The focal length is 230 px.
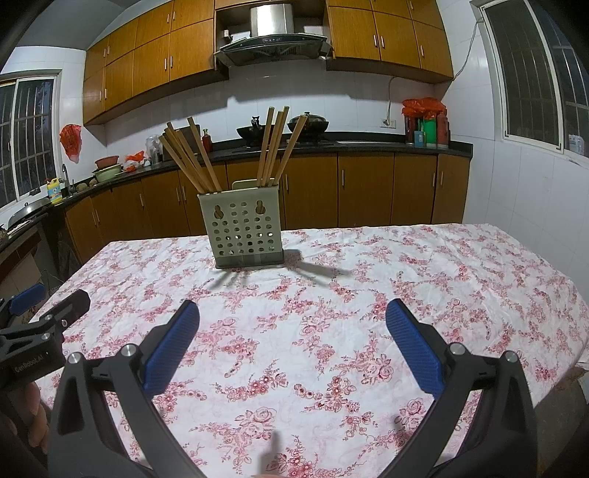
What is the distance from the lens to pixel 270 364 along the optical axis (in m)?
0.22

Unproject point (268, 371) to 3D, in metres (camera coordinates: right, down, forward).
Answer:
(-0.026, 0.141, 0.213)

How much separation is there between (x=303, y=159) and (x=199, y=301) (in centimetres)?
129.9

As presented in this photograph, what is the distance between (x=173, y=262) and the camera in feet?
1.41

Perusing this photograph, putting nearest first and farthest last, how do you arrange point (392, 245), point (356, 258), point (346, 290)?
1. point (346, 290)
2. point (356, 258)
3. point (392, 245)

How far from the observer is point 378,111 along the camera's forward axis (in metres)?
1.75

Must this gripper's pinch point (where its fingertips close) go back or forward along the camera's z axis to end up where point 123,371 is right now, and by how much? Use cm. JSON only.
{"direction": "back", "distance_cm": 8.0}

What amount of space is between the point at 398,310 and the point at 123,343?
1.115ft

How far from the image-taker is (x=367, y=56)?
124.5 centimetres

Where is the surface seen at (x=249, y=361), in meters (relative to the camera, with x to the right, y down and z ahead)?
(-0.050, 0.136, 0.225)

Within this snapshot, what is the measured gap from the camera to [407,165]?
56.24 inches

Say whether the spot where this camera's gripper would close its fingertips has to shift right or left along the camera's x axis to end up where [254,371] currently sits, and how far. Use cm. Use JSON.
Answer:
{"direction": "left", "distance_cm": 4.3}

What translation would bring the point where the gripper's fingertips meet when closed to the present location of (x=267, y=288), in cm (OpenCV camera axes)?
(-4.1, 3.9, 21.7)

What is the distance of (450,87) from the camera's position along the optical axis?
1340mm

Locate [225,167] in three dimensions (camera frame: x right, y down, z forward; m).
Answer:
(-0.468, -0.495, 1.454)

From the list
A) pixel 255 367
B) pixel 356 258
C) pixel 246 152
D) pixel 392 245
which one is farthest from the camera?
pixel 246 152

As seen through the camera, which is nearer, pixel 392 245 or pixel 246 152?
pixel 392 245

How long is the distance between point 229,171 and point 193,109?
96.6 cm

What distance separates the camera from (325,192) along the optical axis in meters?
1.53

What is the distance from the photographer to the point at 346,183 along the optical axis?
1502 mm

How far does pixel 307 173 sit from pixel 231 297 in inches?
50.42

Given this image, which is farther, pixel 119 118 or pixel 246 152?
pixel 119 118

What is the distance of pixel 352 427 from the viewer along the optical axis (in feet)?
0.48

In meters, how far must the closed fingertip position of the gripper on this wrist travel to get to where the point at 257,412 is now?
0.14

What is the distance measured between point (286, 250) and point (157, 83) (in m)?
1.94

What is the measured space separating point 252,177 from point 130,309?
4.298 feet

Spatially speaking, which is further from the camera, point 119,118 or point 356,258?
point 119,118
